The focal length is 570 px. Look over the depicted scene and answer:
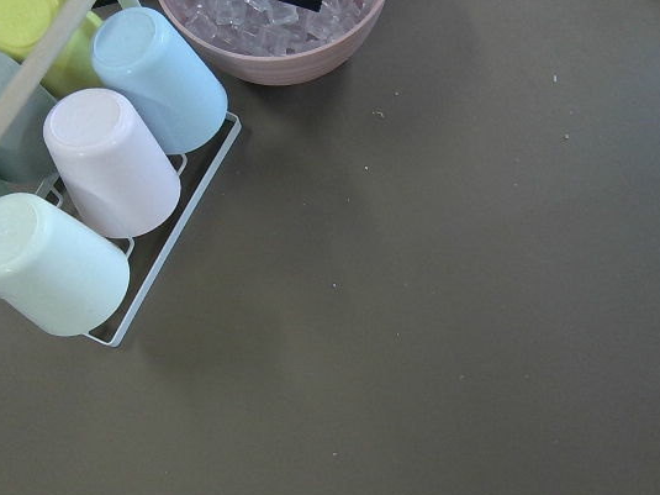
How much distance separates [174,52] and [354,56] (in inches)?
8.39

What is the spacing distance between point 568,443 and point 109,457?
0.359 meters

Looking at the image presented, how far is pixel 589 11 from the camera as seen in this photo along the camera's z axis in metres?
0.556

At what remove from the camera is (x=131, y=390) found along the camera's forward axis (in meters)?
0.464

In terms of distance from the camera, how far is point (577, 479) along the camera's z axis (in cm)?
43.5

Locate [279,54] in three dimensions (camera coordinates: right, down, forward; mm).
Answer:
(-44, -168, 505)

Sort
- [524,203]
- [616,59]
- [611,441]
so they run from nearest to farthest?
[611,441] → [524,203] → [616,59]

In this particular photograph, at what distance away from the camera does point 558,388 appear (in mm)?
455

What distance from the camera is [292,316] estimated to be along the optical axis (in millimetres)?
478

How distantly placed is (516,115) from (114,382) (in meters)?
0.420

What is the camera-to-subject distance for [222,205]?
509 mm

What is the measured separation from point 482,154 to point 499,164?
0.65 inches

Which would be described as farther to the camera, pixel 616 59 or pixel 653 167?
pixel 616 59

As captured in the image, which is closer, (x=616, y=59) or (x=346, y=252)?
(x=346, y=252)

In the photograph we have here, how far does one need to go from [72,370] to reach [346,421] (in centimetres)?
22.9

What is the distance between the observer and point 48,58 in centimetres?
36.0

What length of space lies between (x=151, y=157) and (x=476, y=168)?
11.02 inches

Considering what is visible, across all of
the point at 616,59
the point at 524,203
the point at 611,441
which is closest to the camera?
the point at 611,441

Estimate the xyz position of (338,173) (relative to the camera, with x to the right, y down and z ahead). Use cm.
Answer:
(0.8, -6.6, 51.5)

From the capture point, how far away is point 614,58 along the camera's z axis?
0.540 m

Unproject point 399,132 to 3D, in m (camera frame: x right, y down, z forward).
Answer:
(0.063, -0.104, 0.525)

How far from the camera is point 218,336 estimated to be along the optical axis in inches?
18.70

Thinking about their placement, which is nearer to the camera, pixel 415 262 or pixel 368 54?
pixel 415 262
